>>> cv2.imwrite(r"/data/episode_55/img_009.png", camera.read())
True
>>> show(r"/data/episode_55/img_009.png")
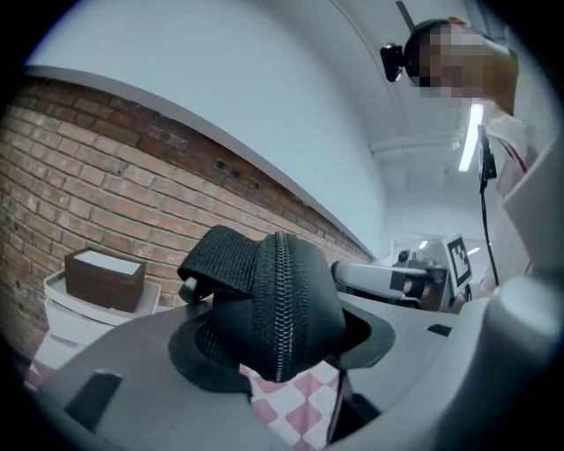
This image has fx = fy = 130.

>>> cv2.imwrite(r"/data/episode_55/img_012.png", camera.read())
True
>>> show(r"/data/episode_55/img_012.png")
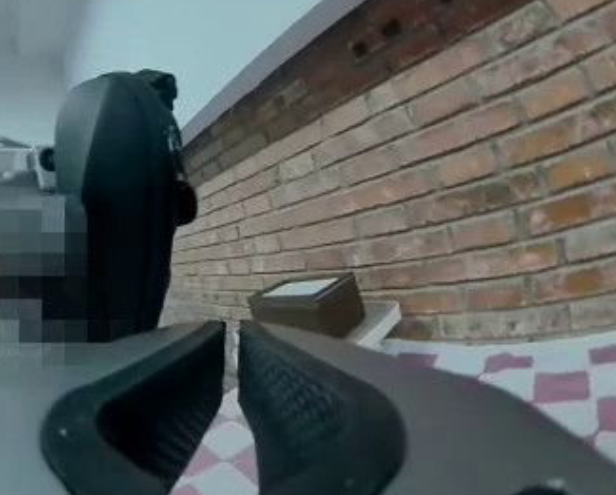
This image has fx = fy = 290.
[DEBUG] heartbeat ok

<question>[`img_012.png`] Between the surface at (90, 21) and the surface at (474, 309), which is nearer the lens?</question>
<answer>The surface at (474, 309) sits closer.</answer>
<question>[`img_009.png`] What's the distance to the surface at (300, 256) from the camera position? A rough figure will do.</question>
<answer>The camera is 3 in from the surface at (300, 256).</answer>
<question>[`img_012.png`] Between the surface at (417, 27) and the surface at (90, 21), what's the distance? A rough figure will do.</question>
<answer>About 71 in, straight-line.</answer>
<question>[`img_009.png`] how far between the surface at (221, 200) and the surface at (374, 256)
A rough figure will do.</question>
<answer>I get 99 in.</answer>
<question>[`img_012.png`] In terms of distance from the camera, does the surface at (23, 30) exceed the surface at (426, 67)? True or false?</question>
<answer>True.</answer>
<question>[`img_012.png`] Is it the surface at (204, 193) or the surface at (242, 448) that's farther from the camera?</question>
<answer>That would be the surface at (204, 193).</answer>
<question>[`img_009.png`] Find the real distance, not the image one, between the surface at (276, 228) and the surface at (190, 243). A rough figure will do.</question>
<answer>It's about 17 in.</answer>
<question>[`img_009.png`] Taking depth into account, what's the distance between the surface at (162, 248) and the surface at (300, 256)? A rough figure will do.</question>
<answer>Close to 21 in.</answer>
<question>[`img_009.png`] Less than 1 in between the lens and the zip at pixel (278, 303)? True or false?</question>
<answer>False.</answer>
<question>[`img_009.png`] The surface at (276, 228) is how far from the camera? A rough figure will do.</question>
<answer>28 in or so.</answer>
